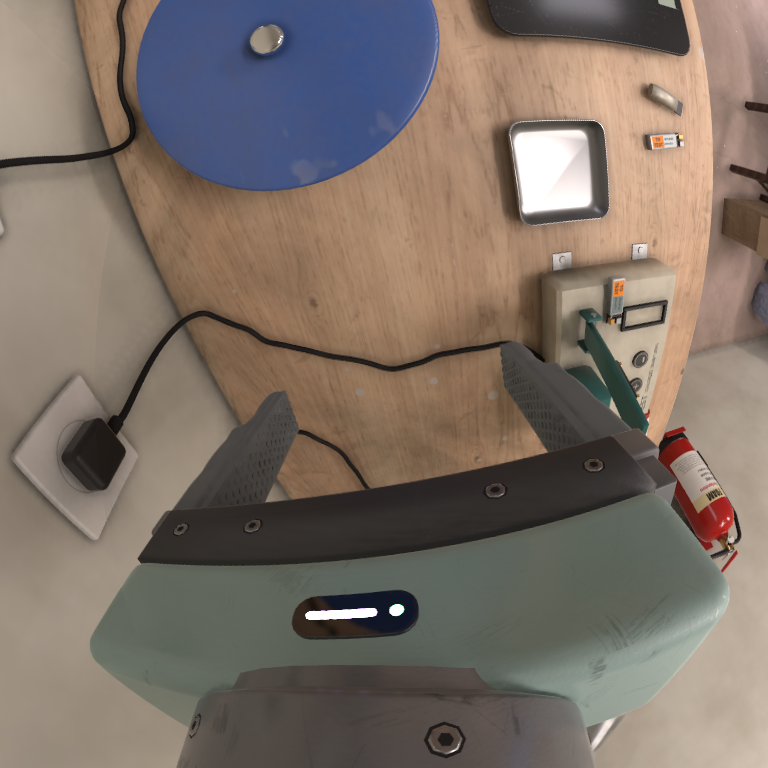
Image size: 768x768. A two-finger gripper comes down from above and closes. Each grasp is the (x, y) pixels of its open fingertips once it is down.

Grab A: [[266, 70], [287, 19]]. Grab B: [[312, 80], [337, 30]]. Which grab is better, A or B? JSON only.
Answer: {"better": "A", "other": "misses"}

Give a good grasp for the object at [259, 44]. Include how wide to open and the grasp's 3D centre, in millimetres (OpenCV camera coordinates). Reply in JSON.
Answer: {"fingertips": [[245, 67], [298, 21]], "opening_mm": 43, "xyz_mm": [-66, -200, 143]}

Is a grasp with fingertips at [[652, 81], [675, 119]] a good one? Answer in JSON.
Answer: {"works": false, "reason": "slips"}

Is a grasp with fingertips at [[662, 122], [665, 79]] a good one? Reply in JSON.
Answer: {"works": true}

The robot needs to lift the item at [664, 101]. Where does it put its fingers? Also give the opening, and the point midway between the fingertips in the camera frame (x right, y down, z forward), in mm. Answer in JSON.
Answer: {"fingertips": [[662, 116], [667, 86]], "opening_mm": 37, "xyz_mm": [276, -277, 208]}

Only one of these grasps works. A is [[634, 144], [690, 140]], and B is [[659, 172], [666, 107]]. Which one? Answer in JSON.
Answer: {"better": "A", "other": "blocked"}

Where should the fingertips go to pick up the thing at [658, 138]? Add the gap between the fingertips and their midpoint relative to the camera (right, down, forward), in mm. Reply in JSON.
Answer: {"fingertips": [[660, 122], [665, 158]], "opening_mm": 38, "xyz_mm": [280, -244, 235]}

